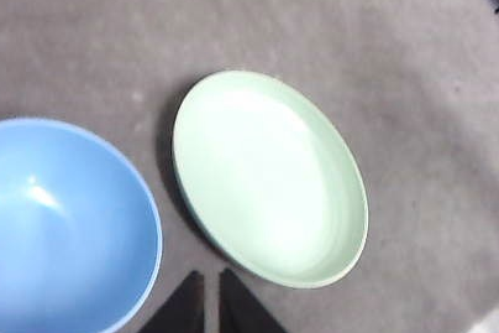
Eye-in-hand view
**Question:** can u tell if the blue bowl located at <37, 238> is left or right of gripper
**Answer:** left

**Question:** In this wrist-cam shot, is the green plate located at <268, 175> on the left or the right side of the fingers?
**Answer:** right

**Question:** Advance the TCP 10 inches along its approach direction: would it remain short of the blue bowl located at <37, 238>?
**Answer:** no

**Question:** Still short of the green plate located at <268, 175> after the jaws advance 34 inches straight ahead?
**Answer:** no

